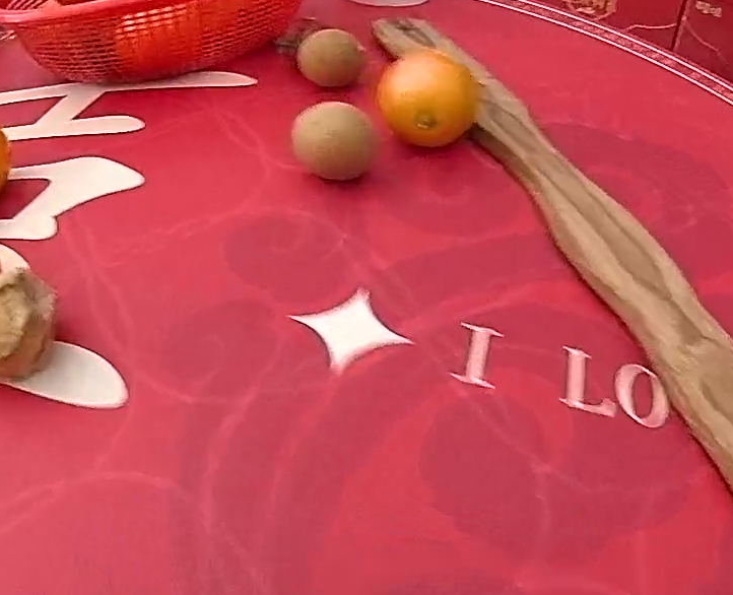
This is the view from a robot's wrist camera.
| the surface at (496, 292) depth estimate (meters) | 0.167 |
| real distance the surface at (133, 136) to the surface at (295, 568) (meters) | 0.179 |
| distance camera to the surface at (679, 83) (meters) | 0.291 |
